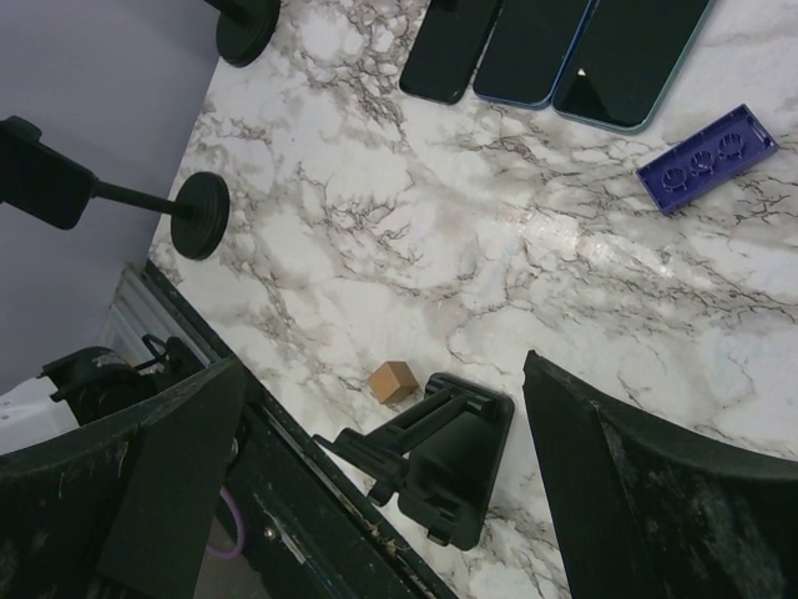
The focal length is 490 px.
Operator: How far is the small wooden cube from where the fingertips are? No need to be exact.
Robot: 0.23 meters
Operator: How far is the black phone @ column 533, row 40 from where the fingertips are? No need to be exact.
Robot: 0.31 meters
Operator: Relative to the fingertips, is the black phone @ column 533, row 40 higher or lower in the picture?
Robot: higher
